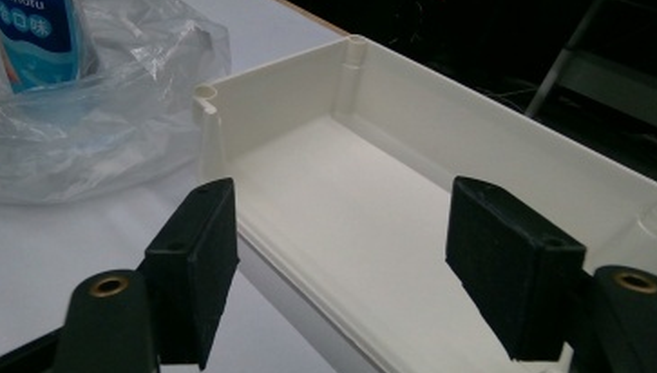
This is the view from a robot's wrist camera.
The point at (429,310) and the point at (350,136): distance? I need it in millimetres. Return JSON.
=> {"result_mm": 188}
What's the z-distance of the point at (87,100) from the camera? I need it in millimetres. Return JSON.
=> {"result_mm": 227}
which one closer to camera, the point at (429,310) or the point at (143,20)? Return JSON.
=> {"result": "point at (429,310)"}
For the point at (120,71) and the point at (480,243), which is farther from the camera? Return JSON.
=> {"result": "point at (120,71)"}
